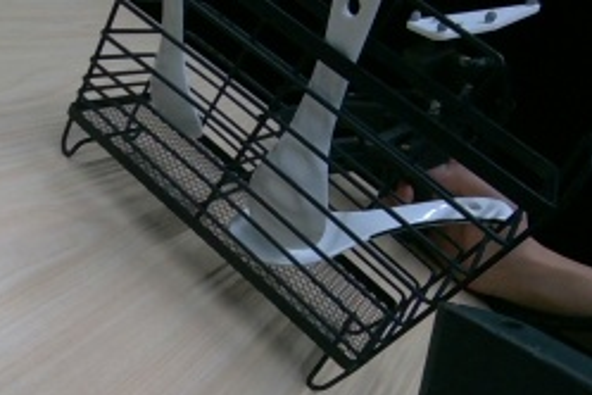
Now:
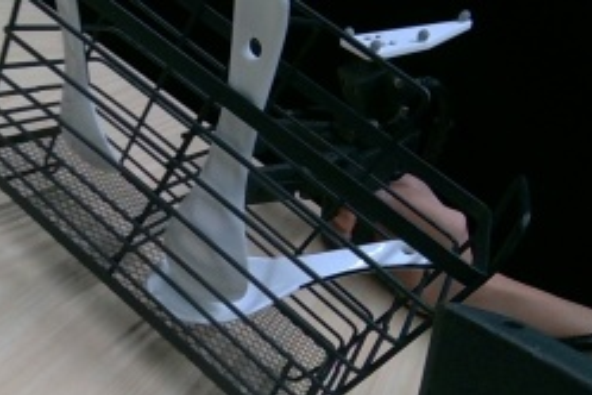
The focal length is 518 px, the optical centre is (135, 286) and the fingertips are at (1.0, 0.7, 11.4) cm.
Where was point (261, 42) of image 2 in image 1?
[360, 2]
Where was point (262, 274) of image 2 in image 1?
[343, 220]
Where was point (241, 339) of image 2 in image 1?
[321, 276]
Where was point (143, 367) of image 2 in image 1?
[220, 308]
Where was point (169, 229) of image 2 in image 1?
[258, 175]
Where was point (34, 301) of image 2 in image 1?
[124, 243]
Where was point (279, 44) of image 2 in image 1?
[376, 2]
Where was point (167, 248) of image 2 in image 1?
[255, 193]
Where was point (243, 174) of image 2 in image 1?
[331, 122]
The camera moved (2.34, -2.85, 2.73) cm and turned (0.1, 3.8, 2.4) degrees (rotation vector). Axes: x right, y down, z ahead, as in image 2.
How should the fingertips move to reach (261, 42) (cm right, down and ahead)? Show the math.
Match in image 1: (360, 2)
Lens distortion: small
Corrected for the turn = (360, 2) rotated by (-0.1, -3.8, -2.4) degrees = (308, 2)
Disparity in x = 308 - 261 = 47 px
Pixels from centre = 308 - 135 = 173 px
Depth = (focal length · move right - pixels from centre · move ahead) / disparity = (518 · 2.34 - 173 · 2.73) / 47 = (1212.12 - 472.29) / 47 = 739.83 / 47 = 15.7 cm
Right of the camera = (x - centre x) · depth / focal length = (261 - 135) · 15.7 / 518 = 3.8 cm
Down from the camera = (y - centre y) · depth / focal length = (42 - 286) · 15.7 / 518 = -7.4 cm
From the fingertips = (right, down, depth) - fingertips = (3.8, -7.4, 15.7) - (1.0, 0.7, 11.4) = (2.8, -8.1, 4.3) cm
Is that point where the fingertips would close? no
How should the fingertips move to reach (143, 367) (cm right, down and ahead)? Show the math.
Match in image 1: (220, 308)
Lens distortion: small
Corrected for the turn = (220, 308) rotated by (-0.1, -3.8, -2.4) degrees = (186, 306)
Disparity in y = 306 - 367 = -61 px
Pixels from centre = 306 - 286 = 20 px
Depth = (focal length · move down - pixels from centre · move ahead) / disparity = (518 · (-2.85) - 20 · 2.73) / (-61) = (-1476.3 - 54.6) / (-61) = -1530.9 / (-61) = 25.1 cm
Right of the camera = (x - centre x) · depth / focal length = (143 - 135) · 25.1 / 518 = 0.4 cm
Down from the camera = (y - centre y) · depth / focal length = (367 - 286) · 25.1 / 518 = 3.9 cm
From the fingertips = (right, down, depth) - fingertips = (0.4, 3.9, 25.1) - (1.0, 0.7, 11.4) = (-0.6, 3.2, 13.7) cm
Is that point where the fingertips would close? no
